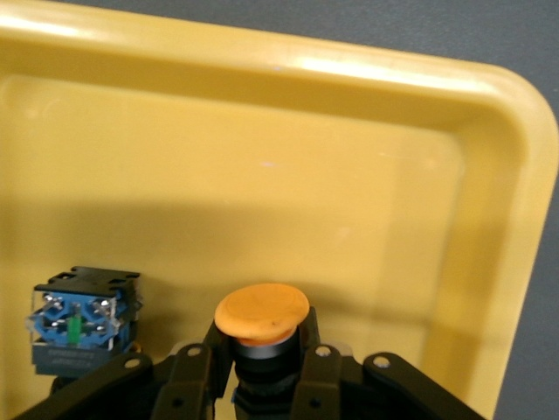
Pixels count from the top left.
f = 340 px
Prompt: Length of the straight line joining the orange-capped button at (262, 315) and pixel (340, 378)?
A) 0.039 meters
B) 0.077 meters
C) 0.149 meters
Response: A)

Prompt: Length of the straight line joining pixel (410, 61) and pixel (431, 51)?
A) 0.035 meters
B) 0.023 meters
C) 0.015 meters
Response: A)

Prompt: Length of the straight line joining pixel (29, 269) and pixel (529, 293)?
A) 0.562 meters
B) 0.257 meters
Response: B)

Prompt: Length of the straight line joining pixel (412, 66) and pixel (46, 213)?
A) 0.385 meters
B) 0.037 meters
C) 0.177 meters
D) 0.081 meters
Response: C)

